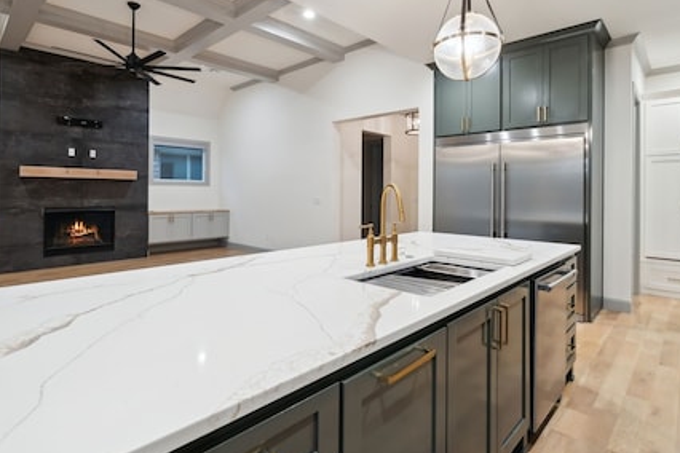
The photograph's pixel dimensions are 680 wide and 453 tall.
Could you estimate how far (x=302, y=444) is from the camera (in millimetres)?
865

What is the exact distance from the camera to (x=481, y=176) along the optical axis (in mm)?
4352

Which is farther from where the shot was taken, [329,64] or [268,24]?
[329,64]

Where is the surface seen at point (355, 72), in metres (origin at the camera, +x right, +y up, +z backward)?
(0.23, 2.35, -5.81)

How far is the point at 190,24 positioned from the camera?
4.91 meters

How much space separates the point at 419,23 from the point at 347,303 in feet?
10.8

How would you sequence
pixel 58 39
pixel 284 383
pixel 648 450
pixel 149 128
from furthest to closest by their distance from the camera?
pixel 149 128 > pixel 58 39 > pixel 648 450 > pixel 284 383

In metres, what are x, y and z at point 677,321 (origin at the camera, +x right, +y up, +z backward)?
(3.25, -0.89, -3.87)

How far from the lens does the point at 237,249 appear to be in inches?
318

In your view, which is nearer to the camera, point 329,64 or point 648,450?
point 648,450

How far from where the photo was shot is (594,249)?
3935mm

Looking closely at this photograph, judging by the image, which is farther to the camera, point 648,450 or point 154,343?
point 648,450

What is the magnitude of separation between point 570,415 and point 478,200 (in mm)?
2480

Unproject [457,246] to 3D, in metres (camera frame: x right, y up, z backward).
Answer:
(0.76, -0.12, -2.56)

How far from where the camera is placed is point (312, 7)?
10.8 feet

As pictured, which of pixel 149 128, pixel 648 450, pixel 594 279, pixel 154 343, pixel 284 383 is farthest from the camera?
pixel 149 128

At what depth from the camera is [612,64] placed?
3958 mm

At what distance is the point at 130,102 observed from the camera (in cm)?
688

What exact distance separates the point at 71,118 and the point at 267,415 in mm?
7186

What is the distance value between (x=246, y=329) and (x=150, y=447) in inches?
18.1

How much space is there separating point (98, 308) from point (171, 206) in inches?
284

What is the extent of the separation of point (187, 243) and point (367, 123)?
436cm

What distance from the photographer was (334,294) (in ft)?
4.59
